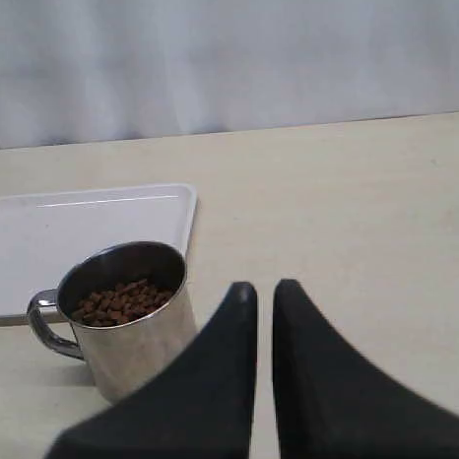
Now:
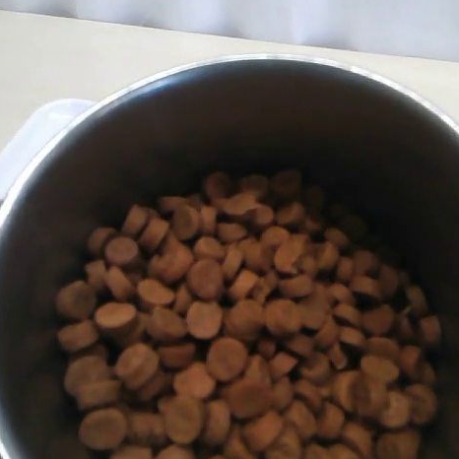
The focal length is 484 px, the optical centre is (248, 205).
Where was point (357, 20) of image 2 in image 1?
[227, 108]
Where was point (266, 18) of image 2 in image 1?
[158, 119]
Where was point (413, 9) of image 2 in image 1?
[264, 92]
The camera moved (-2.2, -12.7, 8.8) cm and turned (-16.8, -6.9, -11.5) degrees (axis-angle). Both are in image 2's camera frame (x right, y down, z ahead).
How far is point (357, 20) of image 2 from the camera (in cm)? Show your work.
Match in image 1: (227, 108)
Lens distortion: small
Without the rotation = (227, 108) rotated by (16.8, 6.9, 11.5) degrees = (324, -50)
Shift in y = -50 - 20 = -70 px
Pixels from centre = -50 - 205 = -255 px
Depth = (focal length × move down - pixels from centre × move ahead) / shift = (484 × (-12.7) - (-255) × 8.8) / (-70) = (-6146.8 - (-2244)) / (-70) = -3902.8 / (-70) = 55.8 cm
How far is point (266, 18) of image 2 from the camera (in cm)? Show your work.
Match in image 1: (158, 119)
Lens distortion: small
Without the rotation = (158, 119) rotated by (16.8, 6.9, 11.5) degrees = (247, -50)
Shift in y = -50 - 18 = -68 px
Pixels from centre = -50 - 205 = -255 px
Depth = (focal length × move down - pixels from centre × move ahead) / shift = (484 × (-12.7) - (-255) × 8.8) / (-68) = (-6146.8 - (-2244)) / (-68) = -3902.8 / (-68) = 57.4 cm
